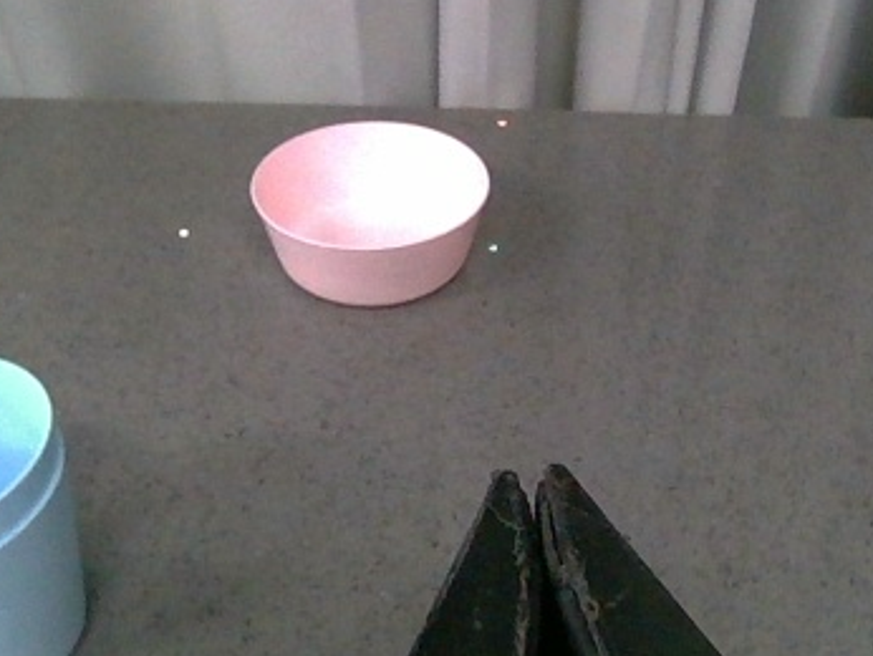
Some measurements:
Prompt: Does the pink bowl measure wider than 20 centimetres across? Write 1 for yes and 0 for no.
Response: 0

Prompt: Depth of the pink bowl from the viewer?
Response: 57.1 centimetres

